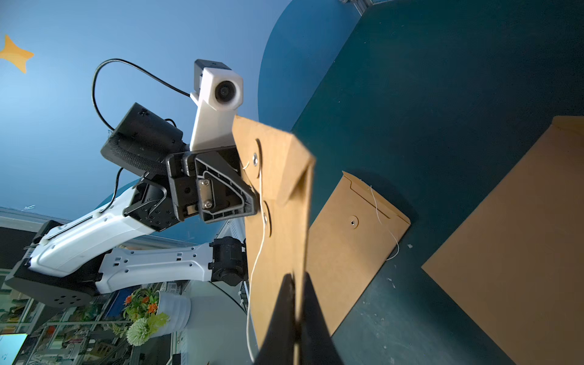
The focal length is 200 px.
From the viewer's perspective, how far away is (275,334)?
0.067 m

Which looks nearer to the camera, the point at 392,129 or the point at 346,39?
the point at 392,129

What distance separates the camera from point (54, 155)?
52.9cm

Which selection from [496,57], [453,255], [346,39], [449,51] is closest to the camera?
[453,255]

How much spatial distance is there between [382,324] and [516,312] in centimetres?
15.8

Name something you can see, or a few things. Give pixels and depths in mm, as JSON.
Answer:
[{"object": "paper", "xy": [278, 253], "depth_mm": 125}]

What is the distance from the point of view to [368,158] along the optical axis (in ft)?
1.451

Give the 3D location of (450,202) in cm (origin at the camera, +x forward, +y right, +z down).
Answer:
(30.6, 23.5, 4.5)

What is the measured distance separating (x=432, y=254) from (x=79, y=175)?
84.6 cm

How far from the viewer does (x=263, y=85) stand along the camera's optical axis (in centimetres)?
66.4

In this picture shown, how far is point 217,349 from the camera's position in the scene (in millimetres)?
576

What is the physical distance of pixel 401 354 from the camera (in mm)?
284

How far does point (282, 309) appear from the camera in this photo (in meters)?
0.076

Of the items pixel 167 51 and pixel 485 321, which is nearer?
pixel 485 321

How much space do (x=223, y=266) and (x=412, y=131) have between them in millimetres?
469

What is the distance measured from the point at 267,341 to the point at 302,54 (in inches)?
28.86

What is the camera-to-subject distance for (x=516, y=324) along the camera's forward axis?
0.729 ft

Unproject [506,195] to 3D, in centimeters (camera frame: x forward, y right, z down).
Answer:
(26.3, 27.6, 3.0)
